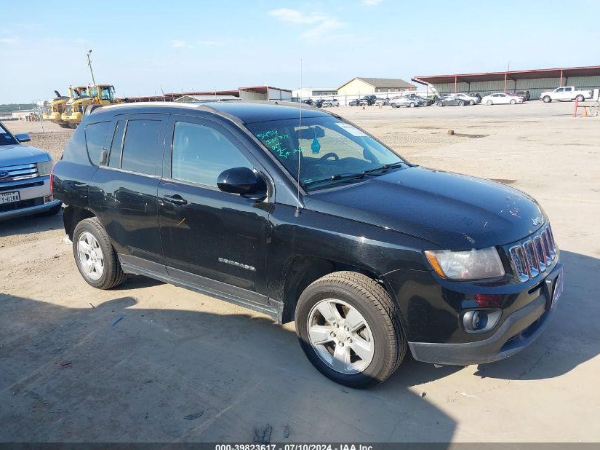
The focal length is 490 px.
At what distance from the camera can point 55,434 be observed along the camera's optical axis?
3.09 metres

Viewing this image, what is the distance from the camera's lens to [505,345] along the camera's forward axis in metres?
3.11

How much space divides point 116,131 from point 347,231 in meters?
2.86

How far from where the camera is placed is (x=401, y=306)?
3098mm

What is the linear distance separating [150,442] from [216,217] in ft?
5.49

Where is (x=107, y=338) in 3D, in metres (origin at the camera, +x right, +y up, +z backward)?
(-1.68, -0.99, -4.28)

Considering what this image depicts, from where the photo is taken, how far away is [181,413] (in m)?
3.25

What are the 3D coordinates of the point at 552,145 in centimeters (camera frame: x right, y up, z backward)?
(799, 250, -1559)

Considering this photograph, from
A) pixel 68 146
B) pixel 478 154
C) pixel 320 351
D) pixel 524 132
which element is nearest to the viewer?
pixel 320 351

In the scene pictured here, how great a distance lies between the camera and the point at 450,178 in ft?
13.7

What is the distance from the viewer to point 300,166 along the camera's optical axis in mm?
3802

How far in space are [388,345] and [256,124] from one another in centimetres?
204

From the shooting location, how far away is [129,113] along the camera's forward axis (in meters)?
4.80

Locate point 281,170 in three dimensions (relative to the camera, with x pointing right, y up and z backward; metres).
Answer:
(-0.14, 0.41, -3.66)

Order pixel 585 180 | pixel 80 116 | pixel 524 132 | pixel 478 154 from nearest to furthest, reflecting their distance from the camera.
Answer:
pixel 585 180 → pixel 478 154 → pixel 524 132 → pixel 80 116

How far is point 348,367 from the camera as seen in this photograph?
344 cm

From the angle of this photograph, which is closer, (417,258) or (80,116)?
(417,258)

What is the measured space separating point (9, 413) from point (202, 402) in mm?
1293

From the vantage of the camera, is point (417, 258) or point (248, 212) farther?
point (248, 212)

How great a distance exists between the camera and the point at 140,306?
16.2 ft

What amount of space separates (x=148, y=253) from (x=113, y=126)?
137 cm

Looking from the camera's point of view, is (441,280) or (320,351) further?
(320,351)

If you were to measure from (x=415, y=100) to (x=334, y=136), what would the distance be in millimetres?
58162
